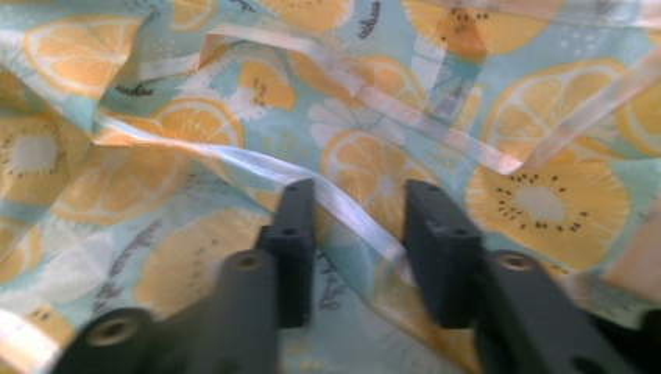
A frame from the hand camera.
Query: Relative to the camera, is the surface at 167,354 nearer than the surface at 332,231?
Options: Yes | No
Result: Yes
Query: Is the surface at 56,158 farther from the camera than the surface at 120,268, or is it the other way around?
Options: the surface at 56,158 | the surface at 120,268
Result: the surface at 56,158
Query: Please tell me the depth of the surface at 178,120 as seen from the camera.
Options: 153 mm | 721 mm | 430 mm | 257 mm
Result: 153 mm
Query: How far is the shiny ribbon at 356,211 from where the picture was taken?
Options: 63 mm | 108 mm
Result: 108 mm
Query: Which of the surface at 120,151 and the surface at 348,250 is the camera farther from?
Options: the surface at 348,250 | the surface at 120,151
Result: the surface at 120,151
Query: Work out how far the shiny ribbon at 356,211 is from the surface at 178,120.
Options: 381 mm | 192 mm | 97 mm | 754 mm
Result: 97 mm
